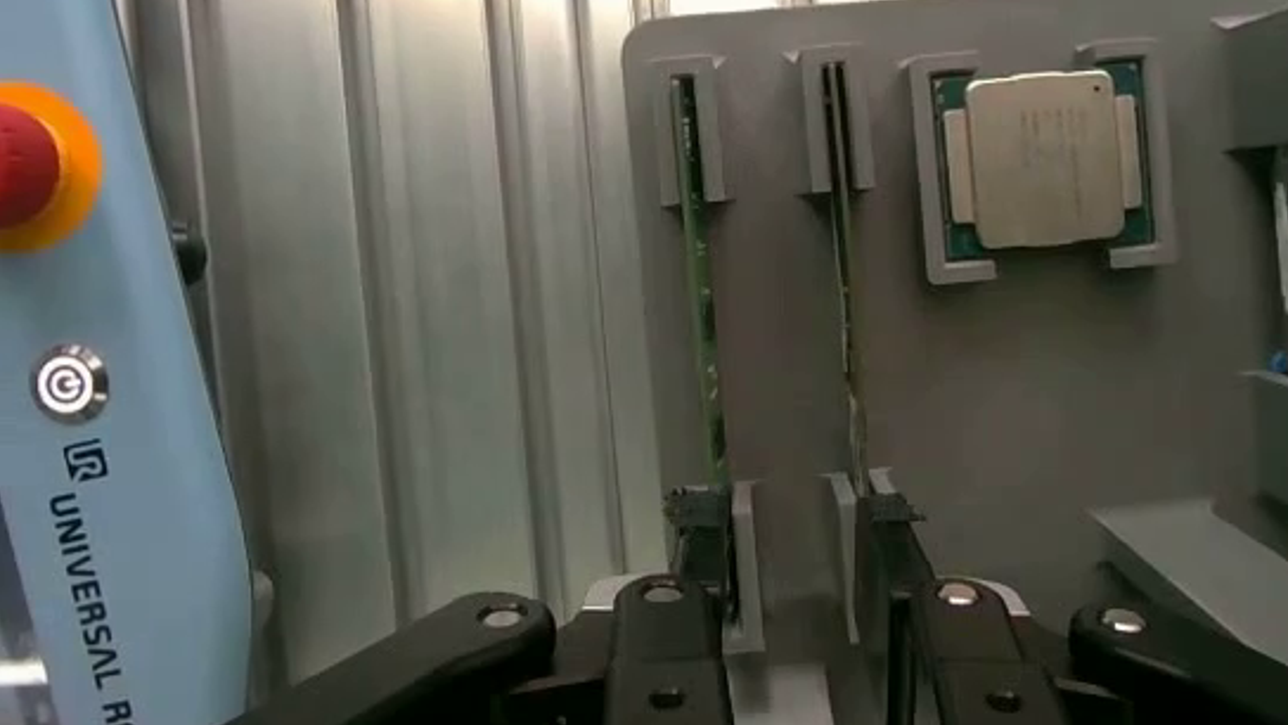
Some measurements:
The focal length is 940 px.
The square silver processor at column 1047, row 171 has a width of 3.7 cm.
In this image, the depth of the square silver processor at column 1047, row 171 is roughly 23.4 cm.
